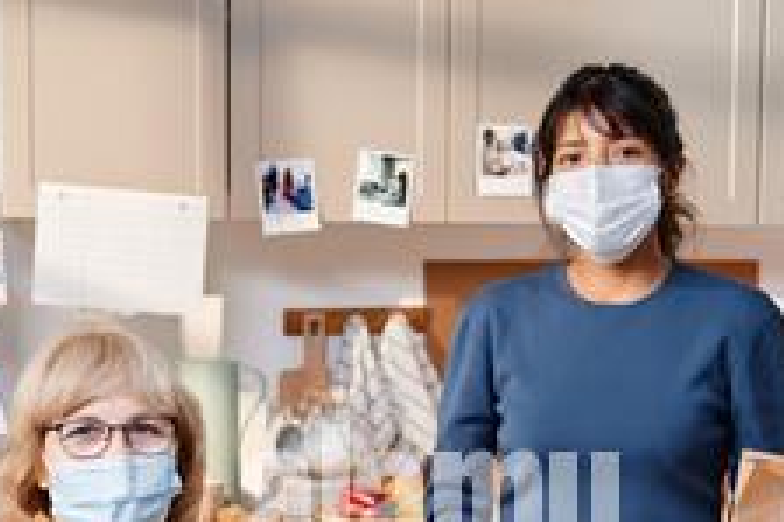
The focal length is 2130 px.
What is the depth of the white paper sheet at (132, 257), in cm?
366.2
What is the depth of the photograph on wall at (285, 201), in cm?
366.8
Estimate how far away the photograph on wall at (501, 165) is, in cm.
369.3
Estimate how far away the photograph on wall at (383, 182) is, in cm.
368.8
